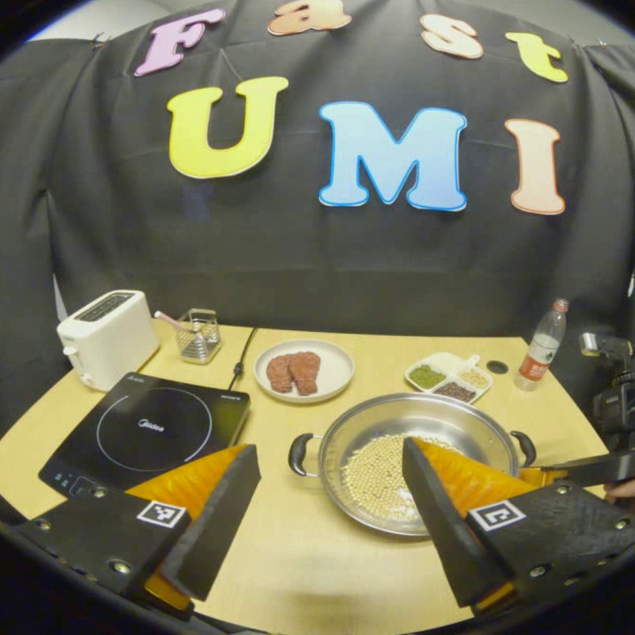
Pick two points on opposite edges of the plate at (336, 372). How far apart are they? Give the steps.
Real size ≈ 22.8 cm
Edges: (254, 371), (354, 371)
Size in the image = 354 − 254 = 100 px
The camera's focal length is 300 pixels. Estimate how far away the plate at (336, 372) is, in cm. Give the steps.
Distance from the camera = focal length × real size / size in the image = 300 × 22.8 / 100 = 68.4 cm
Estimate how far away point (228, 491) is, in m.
0.10
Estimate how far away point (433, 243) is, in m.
0.77
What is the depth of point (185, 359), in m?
0.67
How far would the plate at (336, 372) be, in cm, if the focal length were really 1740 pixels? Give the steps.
Distance from the camera = focal length × real size / size in the image = 1740 × 22.8 / 100 = 396.7 cm
